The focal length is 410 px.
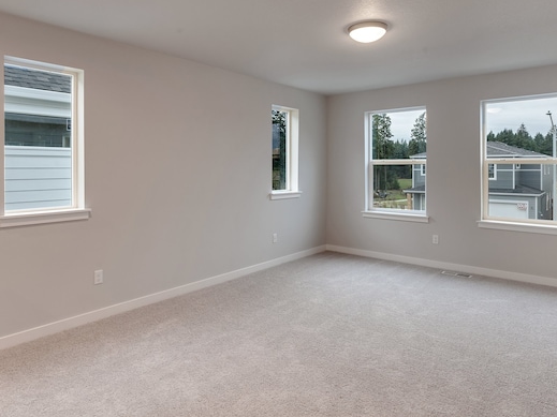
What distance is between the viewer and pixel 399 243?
5670mm

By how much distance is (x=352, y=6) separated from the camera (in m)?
2.84

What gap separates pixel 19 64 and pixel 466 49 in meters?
3.79

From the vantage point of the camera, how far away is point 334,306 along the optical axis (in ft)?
12.6

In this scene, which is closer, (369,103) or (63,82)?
(63,82)

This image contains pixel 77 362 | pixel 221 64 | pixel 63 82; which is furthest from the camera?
pixel 221 64

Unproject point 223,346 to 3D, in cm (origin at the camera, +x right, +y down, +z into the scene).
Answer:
(-40, 100, 294)

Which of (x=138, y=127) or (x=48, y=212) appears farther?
(x=138, y=127)

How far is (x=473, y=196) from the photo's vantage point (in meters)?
5.04

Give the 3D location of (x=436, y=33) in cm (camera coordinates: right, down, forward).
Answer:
(128, -143, 341)

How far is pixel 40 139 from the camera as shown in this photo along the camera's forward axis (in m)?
3.20

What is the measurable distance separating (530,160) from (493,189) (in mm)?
497

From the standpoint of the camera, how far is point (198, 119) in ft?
13.9

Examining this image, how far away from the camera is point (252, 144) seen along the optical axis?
16.3ft

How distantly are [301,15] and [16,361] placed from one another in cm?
309

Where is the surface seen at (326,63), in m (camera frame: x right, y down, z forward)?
(0.50, -1.52, 4.36)

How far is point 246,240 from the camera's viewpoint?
4.95m

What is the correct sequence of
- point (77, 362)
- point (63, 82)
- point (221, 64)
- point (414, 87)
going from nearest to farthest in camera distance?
point (77, 362)
point (63, 82)
point (221, 64)
point (414, 87)

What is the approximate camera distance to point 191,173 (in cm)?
421

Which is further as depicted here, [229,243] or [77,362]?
[229,243]

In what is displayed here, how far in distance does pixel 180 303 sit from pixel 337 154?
3.40 m

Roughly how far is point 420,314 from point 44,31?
12.5 ft

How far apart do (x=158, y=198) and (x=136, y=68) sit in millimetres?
1196
